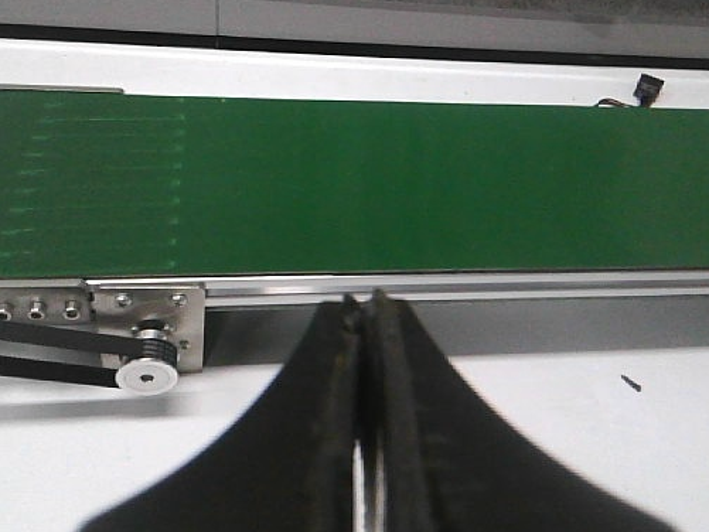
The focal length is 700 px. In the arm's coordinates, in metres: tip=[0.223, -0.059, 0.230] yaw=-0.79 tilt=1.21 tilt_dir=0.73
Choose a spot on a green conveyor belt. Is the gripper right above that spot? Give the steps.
Green conveyor belt: pixel (72, 183)
Spot straight below the gripper: below the image
Error right in the image ≈ -0.128 m
Error up in the image ≈ 0.212 m
Image right, in the arm's axes = (cos(yaw), sin(yaw)) = (cos(-0.79), sin(-0.79)) = (0.704, -0.710)
Image up, in the arm's axes = (-sin(yaw), cos(yaw)) = (0.710, 0.704)
Move = error right × image right + error up × image up = -0.128 × (0.704, -0.710) + 0.212 × (0.710, 0.704) = (0.060, 0.240) m
Goal = tip + move = (0.223, -0.059) + (0.060, 0.240) = (0.283, 0.181) m
Distance to move = √(0.060² + 0.240²) = 0.247 m
Lined up (within 0.02 m)? 0.247 ≥ 0.02, so no
